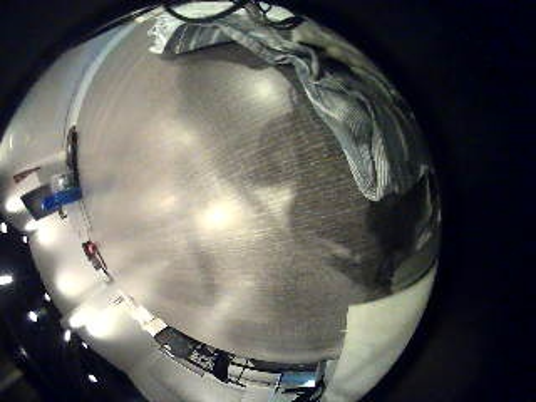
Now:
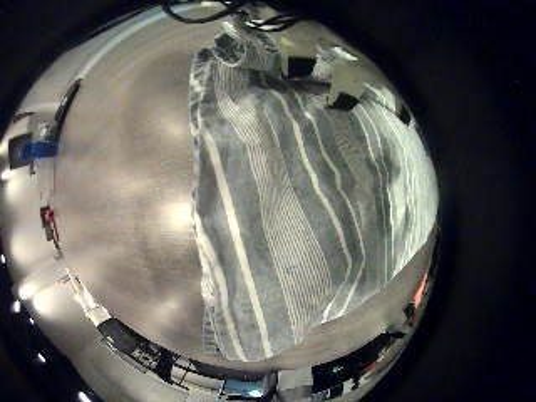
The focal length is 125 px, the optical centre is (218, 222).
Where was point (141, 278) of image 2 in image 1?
[194, 286]
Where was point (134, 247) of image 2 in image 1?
[182, 259]
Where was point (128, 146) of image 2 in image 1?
[150, 173]
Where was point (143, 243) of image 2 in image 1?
[189, 254]
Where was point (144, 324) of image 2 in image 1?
[203, 327]
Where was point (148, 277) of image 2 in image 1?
[200, 283]
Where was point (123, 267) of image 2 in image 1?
[175, 278]
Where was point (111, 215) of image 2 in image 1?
[155, 236]
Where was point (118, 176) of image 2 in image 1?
[151, 201]
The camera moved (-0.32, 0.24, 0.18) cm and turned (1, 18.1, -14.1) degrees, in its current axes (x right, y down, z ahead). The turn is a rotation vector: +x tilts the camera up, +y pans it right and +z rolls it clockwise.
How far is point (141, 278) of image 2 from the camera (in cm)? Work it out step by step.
Same point in image 1: (194, 286)
Lens distortion: too large to triangulate
Estimated depth: about 12.5 cm
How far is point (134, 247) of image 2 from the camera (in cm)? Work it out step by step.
Same point in image 1: (182, 259)
Lens distortion: too large to triangulate
Estimated depth: about 11.4 cm
